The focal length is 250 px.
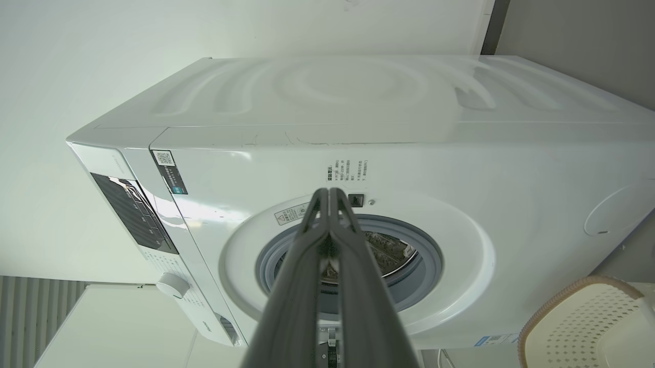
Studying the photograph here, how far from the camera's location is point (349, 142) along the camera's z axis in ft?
0.941

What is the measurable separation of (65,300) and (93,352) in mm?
497

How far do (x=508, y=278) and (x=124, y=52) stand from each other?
3.789 ft

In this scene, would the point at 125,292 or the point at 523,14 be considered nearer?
the point at 523,14

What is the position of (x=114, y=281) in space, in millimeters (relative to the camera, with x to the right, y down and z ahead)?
(-1221, 587, 1426)

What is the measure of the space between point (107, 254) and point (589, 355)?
187.2 cm

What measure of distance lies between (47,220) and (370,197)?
168.6 cm

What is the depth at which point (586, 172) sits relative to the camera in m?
0.308

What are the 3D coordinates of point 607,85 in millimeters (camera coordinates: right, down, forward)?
(532, -180, 447)

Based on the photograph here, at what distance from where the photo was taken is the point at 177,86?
0.462 meters

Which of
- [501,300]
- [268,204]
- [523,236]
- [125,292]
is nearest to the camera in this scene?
[268,204]

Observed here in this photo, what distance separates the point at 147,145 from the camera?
11.48 inches

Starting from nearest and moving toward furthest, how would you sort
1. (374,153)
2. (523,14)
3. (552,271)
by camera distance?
(374,153) < (552,271) < (523,14)

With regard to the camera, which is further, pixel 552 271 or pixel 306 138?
pixel 552 271

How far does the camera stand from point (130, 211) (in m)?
0.363

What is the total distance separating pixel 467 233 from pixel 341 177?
0.802ft

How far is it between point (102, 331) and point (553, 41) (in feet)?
6.657

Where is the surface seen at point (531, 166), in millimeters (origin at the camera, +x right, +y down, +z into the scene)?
(252, -17, 302)

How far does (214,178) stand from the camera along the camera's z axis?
0.312 m

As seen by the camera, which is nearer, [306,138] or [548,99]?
[306,138]

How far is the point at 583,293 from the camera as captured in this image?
36.7 cm

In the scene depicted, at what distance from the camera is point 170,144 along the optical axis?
0.291 meters

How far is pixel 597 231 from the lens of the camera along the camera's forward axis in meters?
0.376
